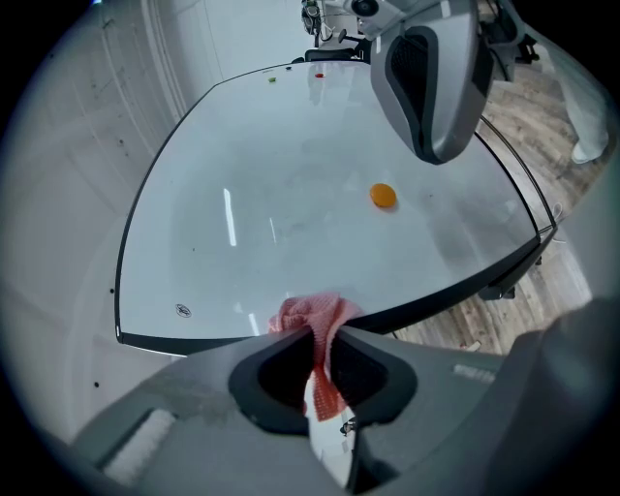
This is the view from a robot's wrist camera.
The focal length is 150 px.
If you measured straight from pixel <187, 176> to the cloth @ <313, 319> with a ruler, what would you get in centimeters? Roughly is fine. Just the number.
28
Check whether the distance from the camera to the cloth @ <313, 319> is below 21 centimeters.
yep
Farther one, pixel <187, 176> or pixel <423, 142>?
pixel <187, 176>
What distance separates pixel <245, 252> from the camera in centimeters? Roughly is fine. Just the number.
14
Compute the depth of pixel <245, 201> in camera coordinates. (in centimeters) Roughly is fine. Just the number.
16
